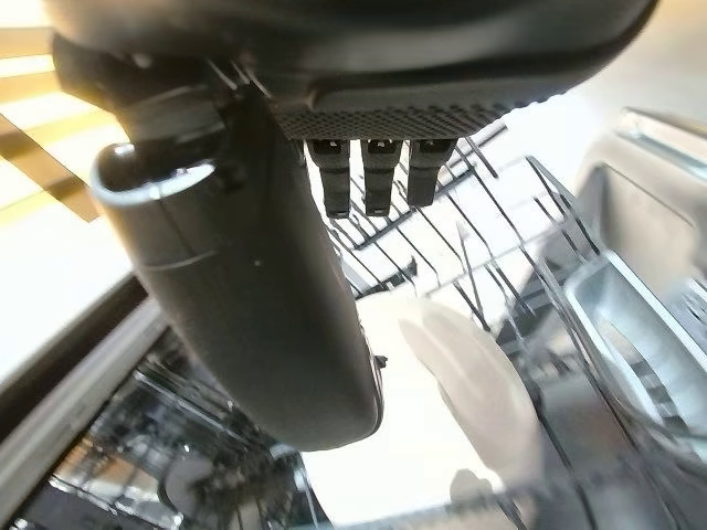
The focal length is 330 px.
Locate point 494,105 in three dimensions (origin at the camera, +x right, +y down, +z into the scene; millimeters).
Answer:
(29, -34, 68)

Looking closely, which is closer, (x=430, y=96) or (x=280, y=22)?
(x=280, y=22)

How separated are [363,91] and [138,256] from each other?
0.048 metres

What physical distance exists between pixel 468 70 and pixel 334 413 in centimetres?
7.9

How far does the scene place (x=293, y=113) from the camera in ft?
0.220

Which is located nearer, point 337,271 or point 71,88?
point 71,88

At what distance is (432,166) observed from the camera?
0.420 feet

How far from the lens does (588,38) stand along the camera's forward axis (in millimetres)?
46

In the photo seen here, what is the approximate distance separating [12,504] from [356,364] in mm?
219

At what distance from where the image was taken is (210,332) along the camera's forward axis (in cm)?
6.1

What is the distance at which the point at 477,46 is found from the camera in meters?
0.049

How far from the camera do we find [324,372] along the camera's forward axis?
76 mm

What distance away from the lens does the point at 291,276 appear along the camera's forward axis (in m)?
0.061

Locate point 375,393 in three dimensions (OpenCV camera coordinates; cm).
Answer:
(0.7, 3.4, 9.6)

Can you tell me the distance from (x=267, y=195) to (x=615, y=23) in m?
0.055

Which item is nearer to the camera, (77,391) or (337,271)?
(337,271)

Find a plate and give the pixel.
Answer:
[470, 387]

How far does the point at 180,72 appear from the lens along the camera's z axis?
0.148 ft
